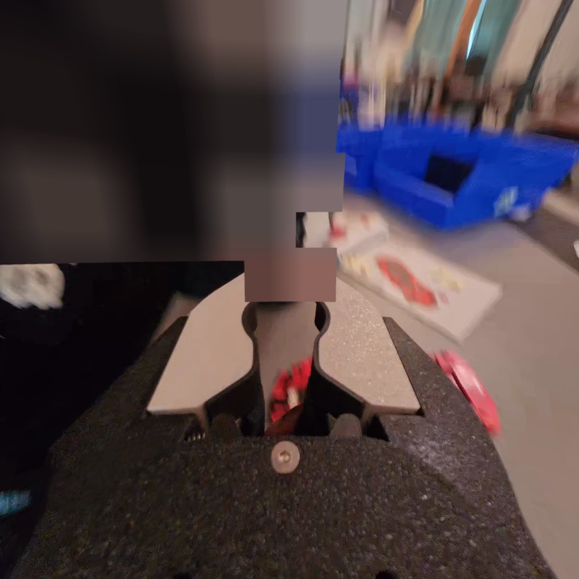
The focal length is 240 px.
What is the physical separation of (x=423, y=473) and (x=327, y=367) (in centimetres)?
3.2

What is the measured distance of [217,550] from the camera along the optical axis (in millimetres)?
39

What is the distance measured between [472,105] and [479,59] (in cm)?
224.0

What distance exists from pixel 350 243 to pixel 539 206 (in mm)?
469

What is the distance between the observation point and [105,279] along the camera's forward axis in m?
0.27

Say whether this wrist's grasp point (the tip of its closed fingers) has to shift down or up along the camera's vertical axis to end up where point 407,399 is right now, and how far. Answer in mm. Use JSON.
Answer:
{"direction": "down", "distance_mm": 38}

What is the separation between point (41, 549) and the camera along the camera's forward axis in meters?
0.04

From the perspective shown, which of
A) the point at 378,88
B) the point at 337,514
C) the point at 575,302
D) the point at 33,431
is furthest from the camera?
the point at 378,88

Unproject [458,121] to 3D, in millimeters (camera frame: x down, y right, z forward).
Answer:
(-2056, 2063, 2970)

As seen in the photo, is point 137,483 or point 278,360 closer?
point 137,483

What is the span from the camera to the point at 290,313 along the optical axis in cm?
29.9

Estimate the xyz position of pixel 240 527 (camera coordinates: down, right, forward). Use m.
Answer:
(0.040, -0.008, 0.041)

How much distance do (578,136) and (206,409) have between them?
8.215 ft

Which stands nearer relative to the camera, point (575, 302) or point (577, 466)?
point (577, 466)

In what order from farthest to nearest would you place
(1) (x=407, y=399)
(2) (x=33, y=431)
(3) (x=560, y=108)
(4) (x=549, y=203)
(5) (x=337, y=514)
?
(3) (x=560, y=108) → (4) (x=549, y=203) → (2) (x=33, y=431) → (1) (x=407, y=399) → (5) (x=337, y=514)

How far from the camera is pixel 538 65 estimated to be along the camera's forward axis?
0.60 metres

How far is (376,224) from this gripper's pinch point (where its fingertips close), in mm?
325

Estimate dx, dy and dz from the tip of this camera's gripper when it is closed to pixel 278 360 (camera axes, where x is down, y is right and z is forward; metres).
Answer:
(0.083, -0.009, 0.107)

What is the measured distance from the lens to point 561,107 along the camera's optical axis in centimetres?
164.5

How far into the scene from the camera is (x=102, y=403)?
0.209ft

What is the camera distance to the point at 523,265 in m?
0.36

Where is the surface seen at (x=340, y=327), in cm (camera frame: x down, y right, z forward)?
(1.4, 1.9, 8.9)

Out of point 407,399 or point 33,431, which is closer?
point 407,399

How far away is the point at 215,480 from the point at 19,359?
0.921 ft

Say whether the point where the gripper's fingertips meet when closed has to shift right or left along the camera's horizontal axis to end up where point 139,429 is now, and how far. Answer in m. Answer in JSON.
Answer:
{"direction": "left", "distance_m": 0.034}

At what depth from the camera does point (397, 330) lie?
0.290 feet

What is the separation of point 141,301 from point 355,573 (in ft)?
1.07
